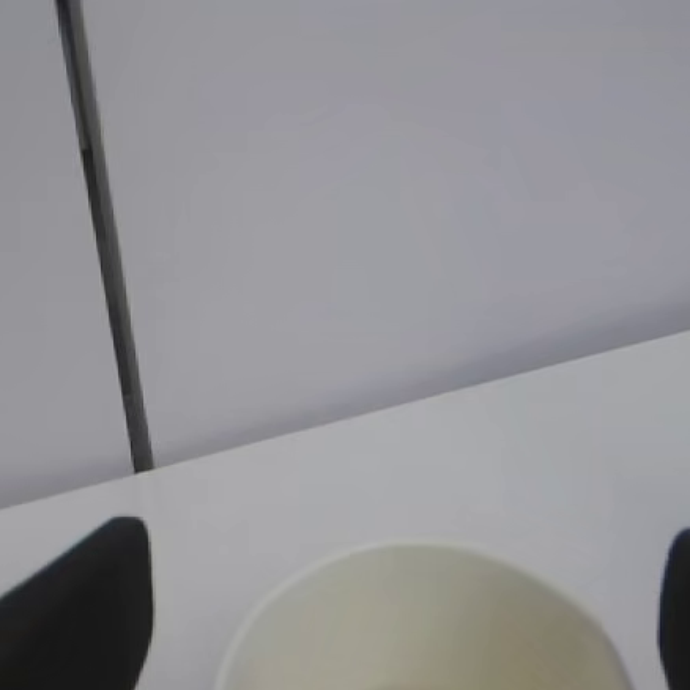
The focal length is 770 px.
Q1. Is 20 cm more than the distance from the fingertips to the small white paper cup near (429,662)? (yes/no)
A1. Yes.

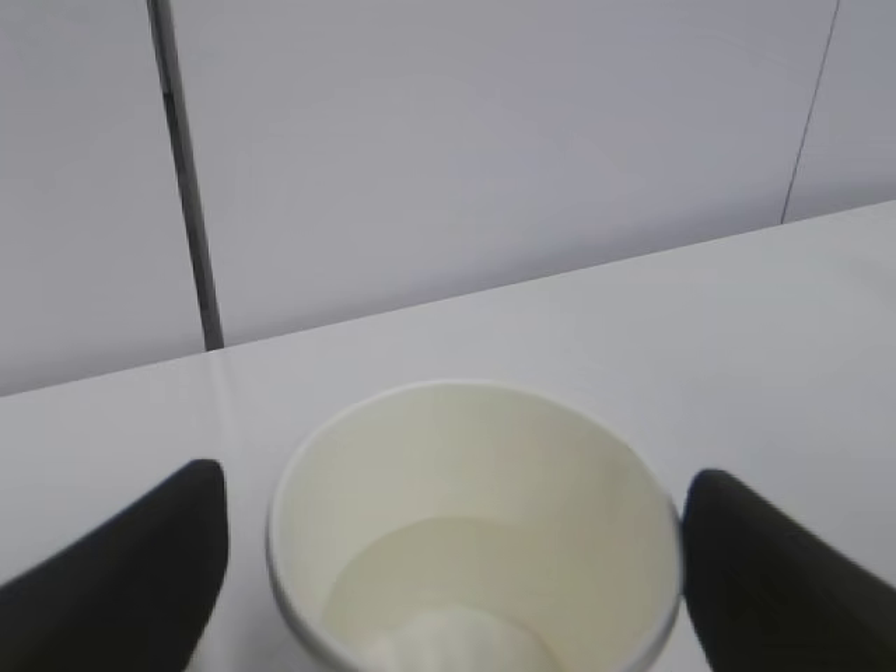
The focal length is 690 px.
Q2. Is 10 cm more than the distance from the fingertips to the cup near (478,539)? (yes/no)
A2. Yes.

